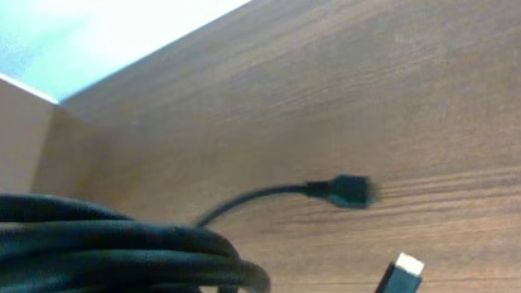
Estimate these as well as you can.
Find the true width of the small connector located at (348, 191). Use inches. Answer in JSON. -> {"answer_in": 1.5}
What distance is the small connector located at (348, 191) from the camera at, in inches? Answer in JSON. -> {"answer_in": 18.2}
